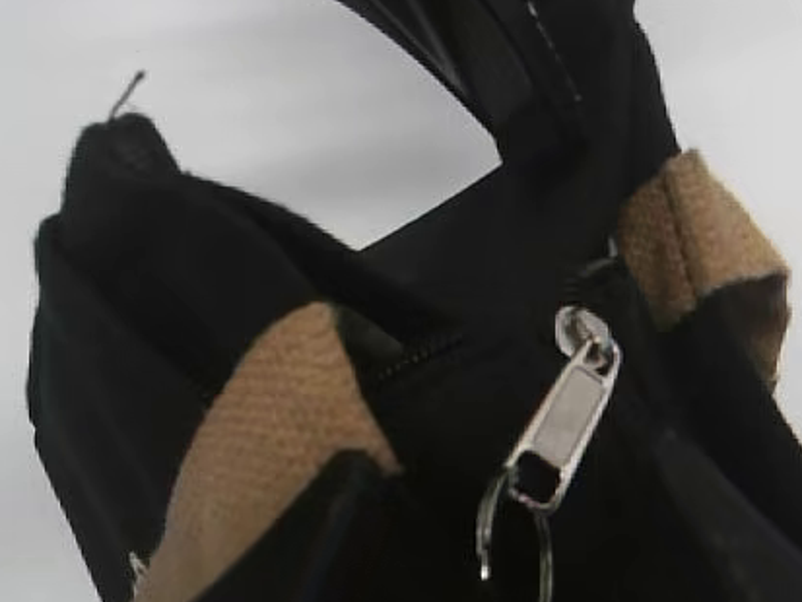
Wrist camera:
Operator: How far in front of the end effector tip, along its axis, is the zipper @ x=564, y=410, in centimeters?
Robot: about 1.7 cm
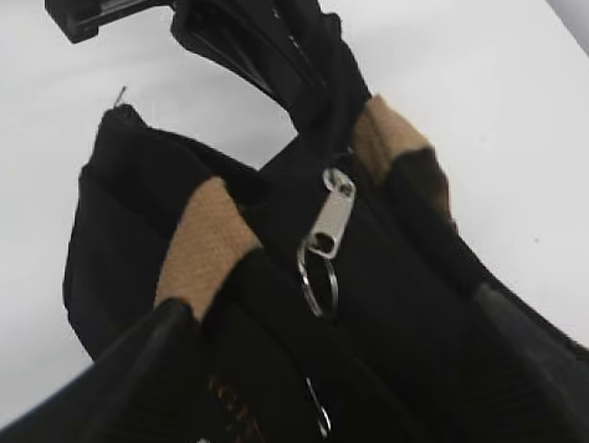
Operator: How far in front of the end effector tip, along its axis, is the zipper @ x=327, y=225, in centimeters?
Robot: about 6.8 cm
